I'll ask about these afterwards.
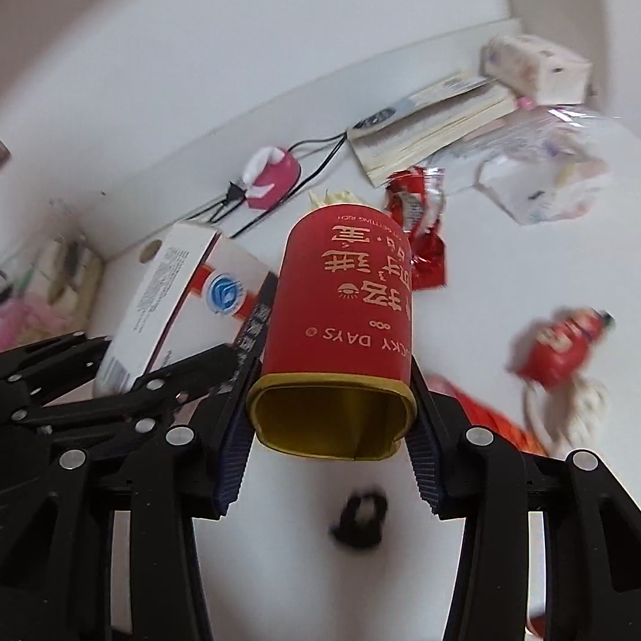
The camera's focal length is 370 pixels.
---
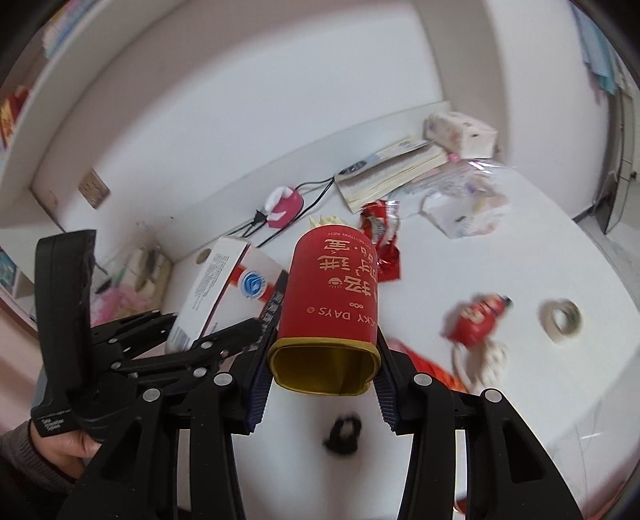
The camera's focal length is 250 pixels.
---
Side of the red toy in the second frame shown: right.
